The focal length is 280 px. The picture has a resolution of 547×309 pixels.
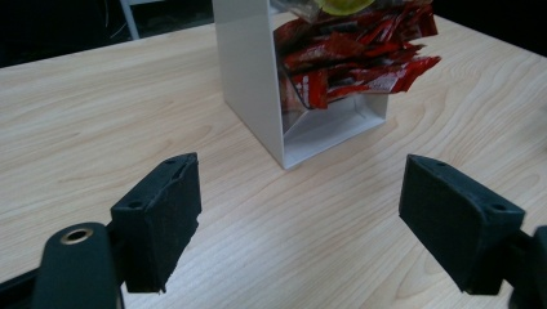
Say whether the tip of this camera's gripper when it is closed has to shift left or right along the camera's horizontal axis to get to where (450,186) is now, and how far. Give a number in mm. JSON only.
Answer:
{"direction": "right", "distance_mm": 38}

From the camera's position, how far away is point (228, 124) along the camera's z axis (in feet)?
0.98

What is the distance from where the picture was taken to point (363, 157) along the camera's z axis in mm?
274

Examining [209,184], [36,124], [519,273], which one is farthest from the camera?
[36,124]

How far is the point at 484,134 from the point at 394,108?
98 millimetres

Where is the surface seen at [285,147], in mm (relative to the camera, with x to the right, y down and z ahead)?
(12, -7, 276)

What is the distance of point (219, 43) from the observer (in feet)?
0.89

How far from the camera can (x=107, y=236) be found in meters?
0.06

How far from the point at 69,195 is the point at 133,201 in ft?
0.70

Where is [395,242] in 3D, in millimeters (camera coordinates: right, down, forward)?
(93, 67, 214)

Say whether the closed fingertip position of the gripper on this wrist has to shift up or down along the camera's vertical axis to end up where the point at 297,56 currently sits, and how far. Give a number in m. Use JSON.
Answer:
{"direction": "up", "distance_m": 0.075}

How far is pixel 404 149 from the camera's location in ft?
0.93

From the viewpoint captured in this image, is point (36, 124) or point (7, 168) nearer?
point (7, 168)

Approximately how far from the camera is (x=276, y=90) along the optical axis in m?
0.21

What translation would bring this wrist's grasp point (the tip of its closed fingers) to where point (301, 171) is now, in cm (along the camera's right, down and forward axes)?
(1.6, 0.8, 14.5)

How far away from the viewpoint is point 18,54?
146.8cm

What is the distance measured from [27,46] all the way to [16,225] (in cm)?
176.1

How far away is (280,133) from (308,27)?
86mm

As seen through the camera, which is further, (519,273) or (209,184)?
(209,184)

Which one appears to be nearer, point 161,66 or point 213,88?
point 213,88

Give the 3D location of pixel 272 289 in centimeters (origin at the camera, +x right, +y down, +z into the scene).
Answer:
(-0.1, 9.0, 18.7)

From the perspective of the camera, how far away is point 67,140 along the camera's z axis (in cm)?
27.3

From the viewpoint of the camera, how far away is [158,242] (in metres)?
0.07

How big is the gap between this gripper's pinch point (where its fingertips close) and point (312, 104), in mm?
94

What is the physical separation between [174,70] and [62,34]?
1.46 metres

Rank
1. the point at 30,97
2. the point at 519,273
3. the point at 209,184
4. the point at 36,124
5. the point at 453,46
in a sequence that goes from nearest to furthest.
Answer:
the point at 519,273
the point at 209,184
the point at 36,124
the point at 30,97
the point at 453,46

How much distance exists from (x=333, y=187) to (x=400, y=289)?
92mm
